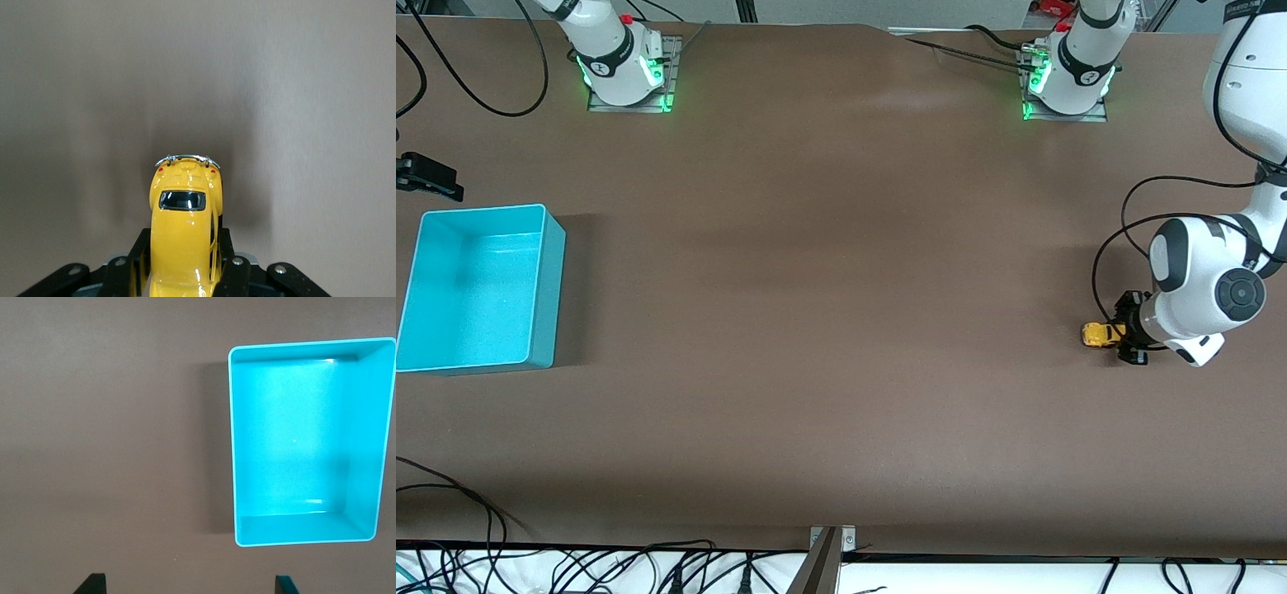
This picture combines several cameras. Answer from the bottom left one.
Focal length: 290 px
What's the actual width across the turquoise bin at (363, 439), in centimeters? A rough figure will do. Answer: Somewhere near 26cm.
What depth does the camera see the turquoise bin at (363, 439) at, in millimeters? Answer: It's roughly 499mm from the lens.
